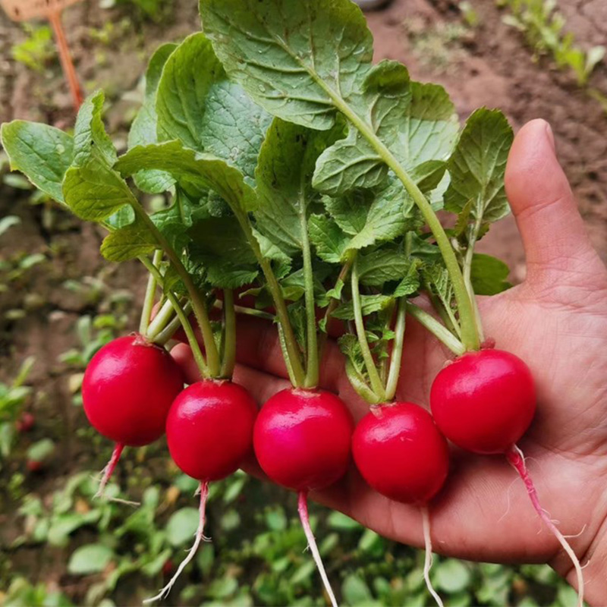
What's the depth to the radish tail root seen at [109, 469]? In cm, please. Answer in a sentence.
The depth of the radish tail root seen at [109, 469] is 31.4 centimetres.
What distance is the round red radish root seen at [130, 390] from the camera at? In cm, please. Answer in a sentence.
The round red radish root seen at [130, 390] sits 30.2 centimetres from the camera.
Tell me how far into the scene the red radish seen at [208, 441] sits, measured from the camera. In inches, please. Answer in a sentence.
From where the picture was taken, the red radish seen at [208, 441] is about 11.6 inches away.
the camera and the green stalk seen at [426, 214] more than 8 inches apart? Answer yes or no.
Yes
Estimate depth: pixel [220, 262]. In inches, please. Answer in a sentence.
The distance between the lens and pixel [220, 262] is 12.0 inches.
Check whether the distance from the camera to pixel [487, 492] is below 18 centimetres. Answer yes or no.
No
